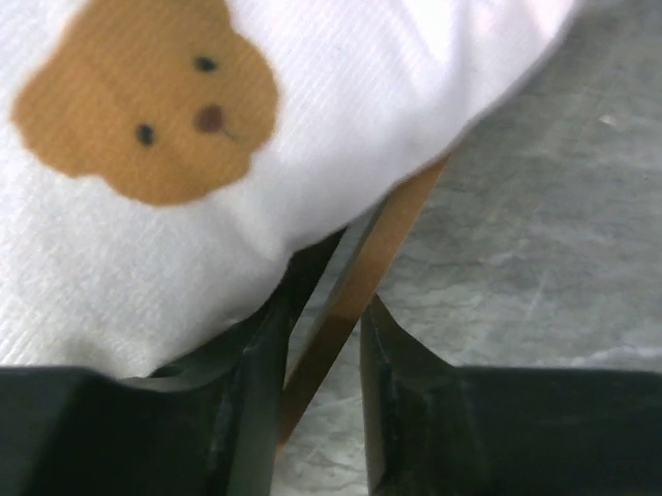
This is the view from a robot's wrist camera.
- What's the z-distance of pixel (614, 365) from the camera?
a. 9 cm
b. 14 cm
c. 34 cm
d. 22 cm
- d.
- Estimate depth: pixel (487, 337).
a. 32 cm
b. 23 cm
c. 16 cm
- b.
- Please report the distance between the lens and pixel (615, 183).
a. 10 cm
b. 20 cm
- b.
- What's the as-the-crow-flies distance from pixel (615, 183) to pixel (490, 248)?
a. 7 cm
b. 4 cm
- a.
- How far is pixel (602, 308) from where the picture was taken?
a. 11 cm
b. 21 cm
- b.
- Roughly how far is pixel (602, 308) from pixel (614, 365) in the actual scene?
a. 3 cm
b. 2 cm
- a.
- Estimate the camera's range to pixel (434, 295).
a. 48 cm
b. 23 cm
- b.
